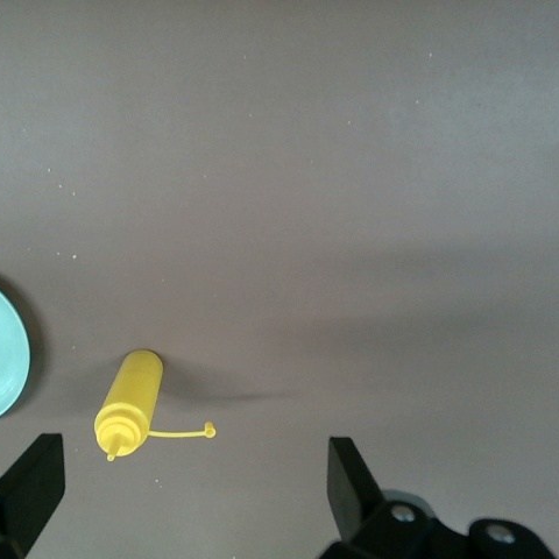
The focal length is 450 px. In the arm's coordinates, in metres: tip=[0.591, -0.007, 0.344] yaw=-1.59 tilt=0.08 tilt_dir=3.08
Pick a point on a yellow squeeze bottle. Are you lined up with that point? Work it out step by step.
Yellow squeeze bottle: at (125, 416)
Spot straight below the gripper: (218, 273)
Error right in the image ≈ -0.079 m
Error up in the image ≈ -0.099 m
Image right, in the arm's axes = (cos(yaw), sin(yaw)) = (cos(-1.59), sin(-1.59)) = (-0.019, -1.000)
Image up, in the arm's axes = (-sin(yaw), cos(yaw)) = (1.000, -0.019)
Move = error right × image right + error up × image up = -0.079 × (-0.019, -1.000) + (-0.099) × (1.000, -0.019) = (-0.097, 0.081) m
Goal = tip + move = (0.591, -0.007) + (-0.097, 0.081) = (0.494, 0.074) m
Length of the move = √((-0.097)² + 0.081²) = 0.126 m
Lined up (within 0.02 m)? 0.126 ≥ 0.02, so no
